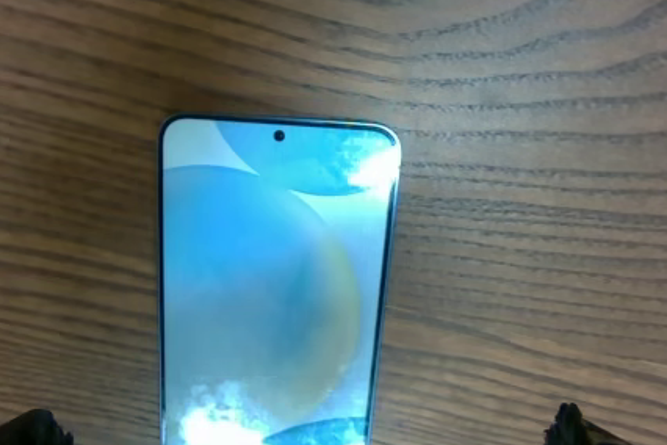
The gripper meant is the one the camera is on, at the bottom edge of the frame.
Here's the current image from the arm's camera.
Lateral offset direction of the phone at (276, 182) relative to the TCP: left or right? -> Left.
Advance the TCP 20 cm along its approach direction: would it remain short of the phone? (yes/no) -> No.
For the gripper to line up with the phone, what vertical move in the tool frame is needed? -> Up 2.4 cm.
